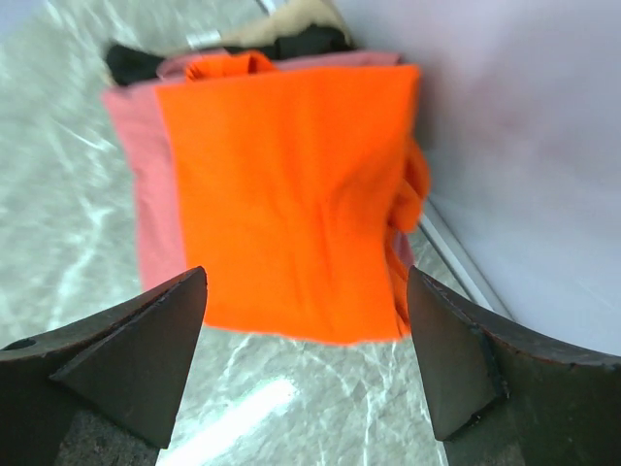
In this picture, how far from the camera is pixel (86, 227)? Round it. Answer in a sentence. The distance from the camera to pixel (86, 227) comes out to 38 centimeters.
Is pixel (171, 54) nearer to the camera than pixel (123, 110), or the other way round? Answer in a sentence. Comparing how far pixel (123, 110) and pixel (171, 54) are from the camera, the nearer is pixel (123, 110).
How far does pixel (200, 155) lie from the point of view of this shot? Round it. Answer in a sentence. The range from the camera to pixel (200, 155) is 27 centimeters.
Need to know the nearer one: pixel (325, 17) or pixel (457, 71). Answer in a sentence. Of pixel (325, 17) and pixel (457, 71), the lower depth value goes to pixel (457, 71).
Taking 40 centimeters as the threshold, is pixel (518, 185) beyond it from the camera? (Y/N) N
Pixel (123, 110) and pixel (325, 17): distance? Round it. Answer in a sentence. Pixel (123, 110) and pixel (325, 17) are 18 centimeters apart.
